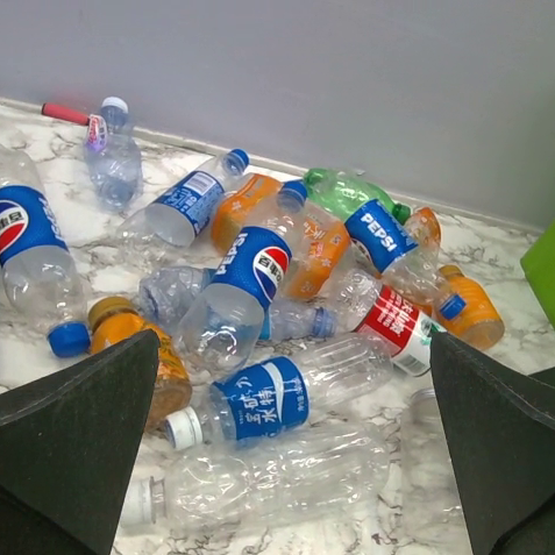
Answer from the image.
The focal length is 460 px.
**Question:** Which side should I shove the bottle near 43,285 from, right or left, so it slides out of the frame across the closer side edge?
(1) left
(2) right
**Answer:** 2

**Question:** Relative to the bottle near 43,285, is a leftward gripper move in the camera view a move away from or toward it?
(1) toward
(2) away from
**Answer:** 1

